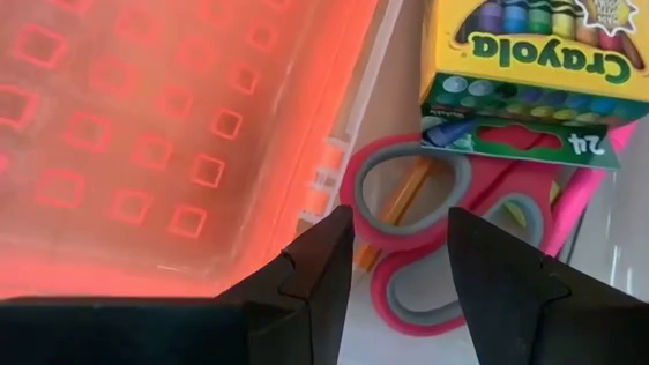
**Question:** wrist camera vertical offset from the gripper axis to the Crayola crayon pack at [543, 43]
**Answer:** 50 millimeters up.

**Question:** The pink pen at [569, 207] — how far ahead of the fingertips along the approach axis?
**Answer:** ~30 millimeters.

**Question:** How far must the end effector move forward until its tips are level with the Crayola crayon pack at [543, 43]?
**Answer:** ~27 millimeters.

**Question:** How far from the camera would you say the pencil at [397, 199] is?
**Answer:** ~136 millimeters.

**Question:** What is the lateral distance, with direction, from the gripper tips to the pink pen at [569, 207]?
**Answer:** 64 millimeters right.

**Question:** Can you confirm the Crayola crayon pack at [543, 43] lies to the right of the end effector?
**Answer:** Yes.

